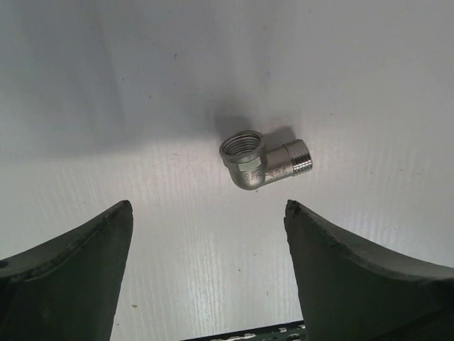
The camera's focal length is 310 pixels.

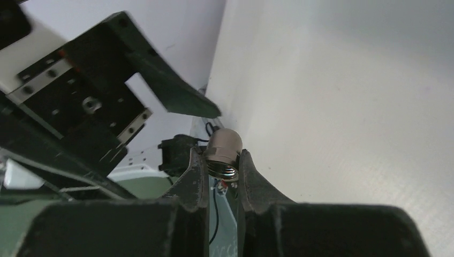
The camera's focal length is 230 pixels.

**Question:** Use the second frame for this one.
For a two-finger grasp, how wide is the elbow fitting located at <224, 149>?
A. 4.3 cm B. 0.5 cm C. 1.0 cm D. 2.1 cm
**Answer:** D. 2.1 cm

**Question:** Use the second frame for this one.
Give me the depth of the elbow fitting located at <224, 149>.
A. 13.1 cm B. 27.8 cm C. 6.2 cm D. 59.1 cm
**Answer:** A. 13.1 cm

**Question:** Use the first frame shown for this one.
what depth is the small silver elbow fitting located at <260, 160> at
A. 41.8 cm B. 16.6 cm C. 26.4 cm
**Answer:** B. 16.6 cm

